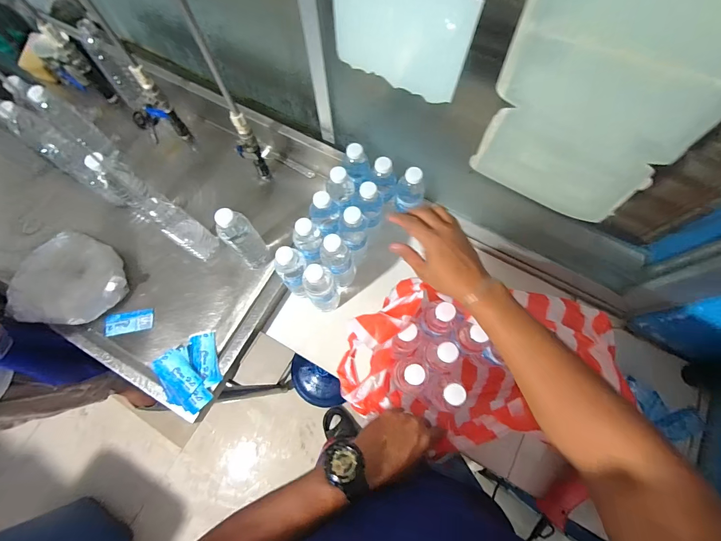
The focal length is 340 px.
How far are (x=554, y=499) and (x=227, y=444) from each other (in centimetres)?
123.4

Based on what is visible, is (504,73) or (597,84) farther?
(504,73)

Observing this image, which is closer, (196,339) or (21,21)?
(196,339)

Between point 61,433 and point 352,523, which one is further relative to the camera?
point 61,433

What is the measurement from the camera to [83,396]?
87.3cm

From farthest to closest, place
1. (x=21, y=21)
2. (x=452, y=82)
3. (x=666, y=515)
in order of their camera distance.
(x=21, y=21)
(x=452, y=82)
(x=666, y=515)

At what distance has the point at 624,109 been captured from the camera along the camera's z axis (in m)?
0.392

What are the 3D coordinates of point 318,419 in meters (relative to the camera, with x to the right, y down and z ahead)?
(-0.180, 0.633, 1.435)

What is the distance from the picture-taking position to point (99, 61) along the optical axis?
76.7 centimetres

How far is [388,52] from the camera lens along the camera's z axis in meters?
0.501

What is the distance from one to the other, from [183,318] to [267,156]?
1.396ft

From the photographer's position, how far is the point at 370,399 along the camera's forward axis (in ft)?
1.692

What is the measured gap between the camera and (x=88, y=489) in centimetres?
129.3

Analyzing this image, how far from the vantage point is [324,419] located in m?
1.385

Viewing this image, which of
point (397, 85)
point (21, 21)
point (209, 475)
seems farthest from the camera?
point (209, 475)

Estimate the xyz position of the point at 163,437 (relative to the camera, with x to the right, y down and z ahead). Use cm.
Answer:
(-79.6, 67.7, 136.3)

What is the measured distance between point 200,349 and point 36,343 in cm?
37.6

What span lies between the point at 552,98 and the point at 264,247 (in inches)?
22.46

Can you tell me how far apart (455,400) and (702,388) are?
0.564m

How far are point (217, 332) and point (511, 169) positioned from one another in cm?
65.0

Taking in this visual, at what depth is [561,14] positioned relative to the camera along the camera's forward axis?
352 mm

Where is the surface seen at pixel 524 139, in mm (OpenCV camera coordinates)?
(244, -196, 501)

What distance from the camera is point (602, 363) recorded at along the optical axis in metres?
0.436
